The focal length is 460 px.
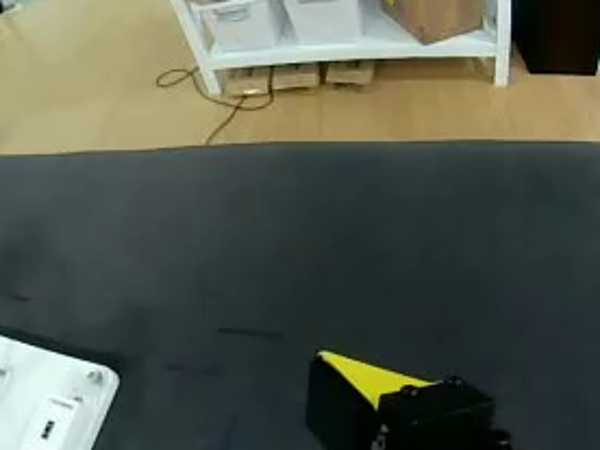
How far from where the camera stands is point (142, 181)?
0.406 m

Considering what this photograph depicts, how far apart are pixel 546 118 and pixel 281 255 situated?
1343mm

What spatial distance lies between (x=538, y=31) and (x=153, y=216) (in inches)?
59.20

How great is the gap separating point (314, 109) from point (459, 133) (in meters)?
0.498

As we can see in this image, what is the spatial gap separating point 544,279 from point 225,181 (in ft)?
0.872

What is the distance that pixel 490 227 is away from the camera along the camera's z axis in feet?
1.020

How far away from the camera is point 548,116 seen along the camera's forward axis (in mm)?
1323

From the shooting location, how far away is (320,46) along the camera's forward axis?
1.510 meters

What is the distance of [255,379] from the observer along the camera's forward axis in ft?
0.897

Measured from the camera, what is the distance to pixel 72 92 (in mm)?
1904

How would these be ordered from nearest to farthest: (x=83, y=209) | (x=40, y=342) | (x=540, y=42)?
(x=40, y=342) → (x=83, y=209) → (x=540, y=42)

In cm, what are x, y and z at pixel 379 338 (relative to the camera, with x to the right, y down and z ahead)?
(5.1, 6.9, 27.8)

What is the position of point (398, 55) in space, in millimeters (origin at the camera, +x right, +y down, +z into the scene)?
(357, -551, 1456)

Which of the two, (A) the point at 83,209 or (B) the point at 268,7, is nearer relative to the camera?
(A) the point at 83,209

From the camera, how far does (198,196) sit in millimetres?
381

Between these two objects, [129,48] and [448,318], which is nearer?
[448,318]

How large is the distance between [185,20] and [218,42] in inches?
6.23

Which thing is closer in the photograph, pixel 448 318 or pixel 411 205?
pixel 448 318

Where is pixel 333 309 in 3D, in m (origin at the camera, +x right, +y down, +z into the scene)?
(0.023, 0.054, 0.296)

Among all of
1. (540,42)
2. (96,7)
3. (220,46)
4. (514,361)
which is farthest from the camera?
(96,7)

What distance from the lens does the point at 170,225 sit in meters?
0.366

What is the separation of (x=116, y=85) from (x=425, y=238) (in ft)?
6.185

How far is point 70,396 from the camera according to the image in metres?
0.272
